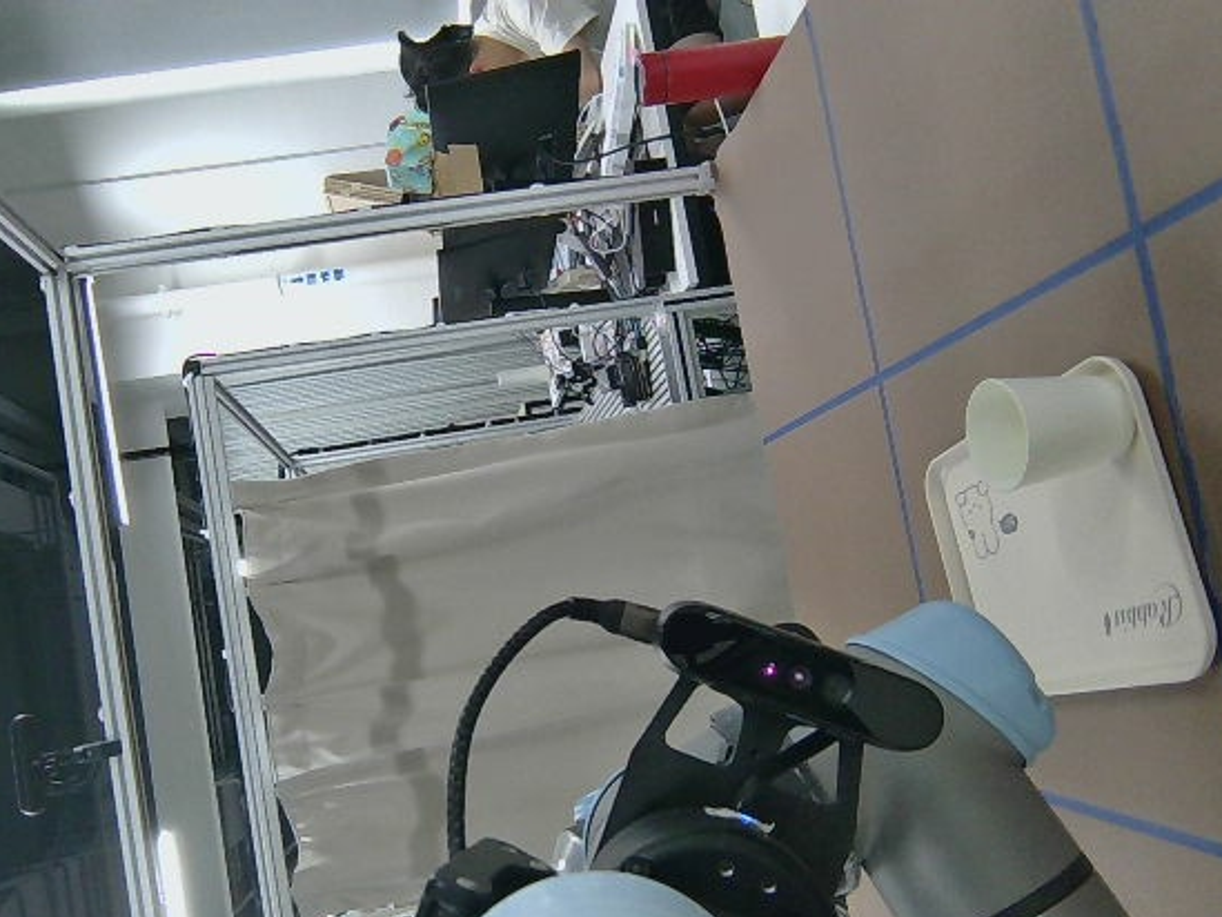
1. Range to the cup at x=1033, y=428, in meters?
0.652 m
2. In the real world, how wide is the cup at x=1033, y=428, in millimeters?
68 mm
